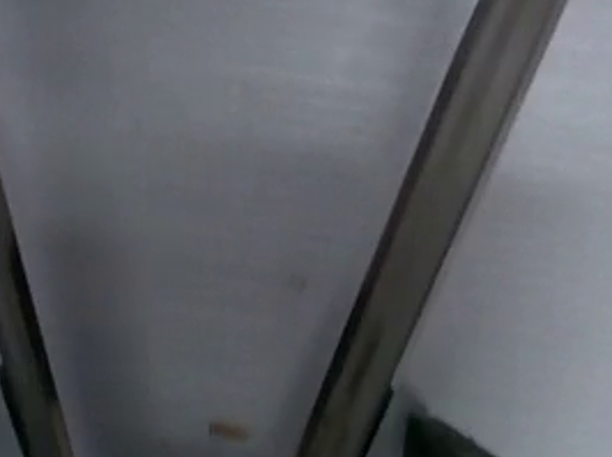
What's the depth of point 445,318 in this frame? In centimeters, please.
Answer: about 13.7 cm
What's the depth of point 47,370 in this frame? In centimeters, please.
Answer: about 13.5 cm
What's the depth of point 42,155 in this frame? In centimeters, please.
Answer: about 12.0 cm
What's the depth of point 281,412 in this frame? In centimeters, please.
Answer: about 14.2 cm
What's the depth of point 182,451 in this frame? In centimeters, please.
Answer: about 14.3 cm
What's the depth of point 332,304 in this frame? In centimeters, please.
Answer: about 13.4 cm
